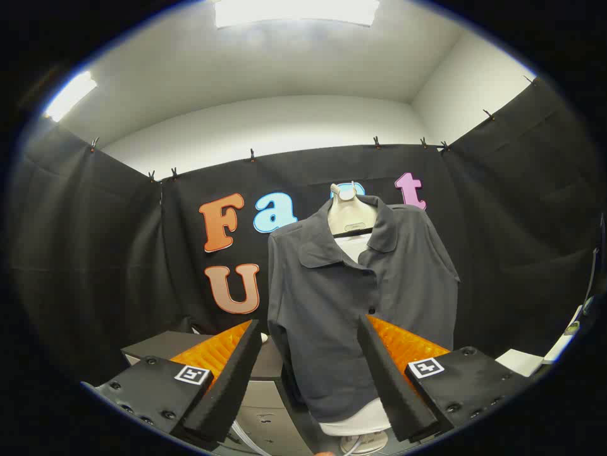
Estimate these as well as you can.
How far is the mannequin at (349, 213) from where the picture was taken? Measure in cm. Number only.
51.0
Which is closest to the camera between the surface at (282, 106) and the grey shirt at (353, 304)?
grey shirt at (353, 304)
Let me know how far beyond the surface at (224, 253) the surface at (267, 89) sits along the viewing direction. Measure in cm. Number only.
85.4
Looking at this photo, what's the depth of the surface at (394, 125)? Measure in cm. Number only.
209.5
